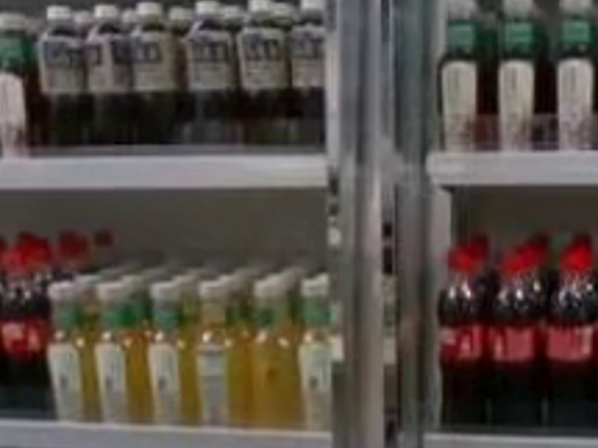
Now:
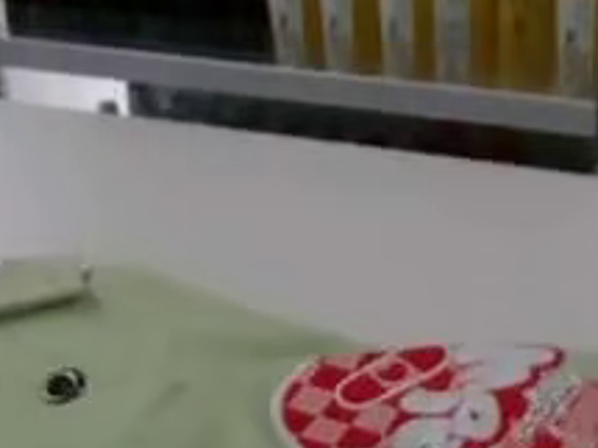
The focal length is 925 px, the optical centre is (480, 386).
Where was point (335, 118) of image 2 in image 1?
out of view
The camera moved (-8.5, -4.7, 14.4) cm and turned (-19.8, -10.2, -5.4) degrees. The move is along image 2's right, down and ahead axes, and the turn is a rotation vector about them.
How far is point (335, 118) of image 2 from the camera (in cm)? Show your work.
Same point in image 1: out of view, so can't triangulate
Estimated depth: about 136.3 cm
